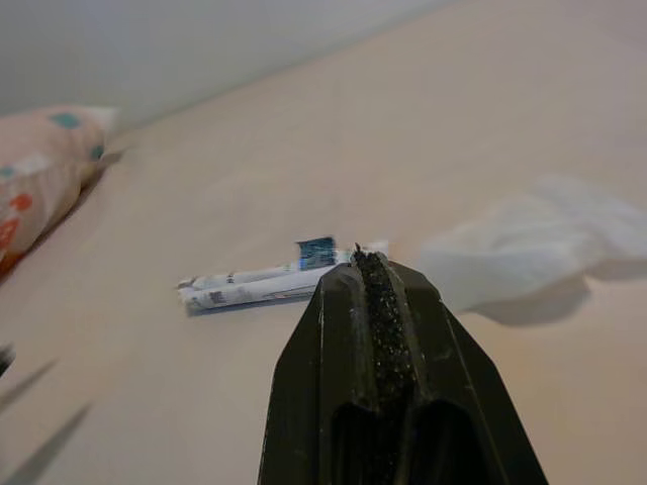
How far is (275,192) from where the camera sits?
387 mm

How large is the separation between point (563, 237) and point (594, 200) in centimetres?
3.2

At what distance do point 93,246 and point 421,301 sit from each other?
476 millimetres

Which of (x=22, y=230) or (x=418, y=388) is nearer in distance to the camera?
(x=418, y=388)

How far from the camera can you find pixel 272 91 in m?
0.747

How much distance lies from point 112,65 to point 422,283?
102.5cm

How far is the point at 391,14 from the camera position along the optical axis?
82.6 centimetres

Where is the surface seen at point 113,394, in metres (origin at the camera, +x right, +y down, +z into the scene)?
(-0.127, 0.094, 0.247)

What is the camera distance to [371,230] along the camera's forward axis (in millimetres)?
277

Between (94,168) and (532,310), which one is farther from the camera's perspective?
(94,168)

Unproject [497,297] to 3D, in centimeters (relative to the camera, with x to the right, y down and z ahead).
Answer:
(8.0, 2.7, 18.9)

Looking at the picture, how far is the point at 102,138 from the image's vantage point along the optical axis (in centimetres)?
67.1

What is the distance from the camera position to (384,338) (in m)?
0.069

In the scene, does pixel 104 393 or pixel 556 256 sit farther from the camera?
pixel 104 393

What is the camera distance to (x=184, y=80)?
0.906m

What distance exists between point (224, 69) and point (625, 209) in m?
0.857

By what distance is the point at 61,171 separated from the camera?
57.5 cm
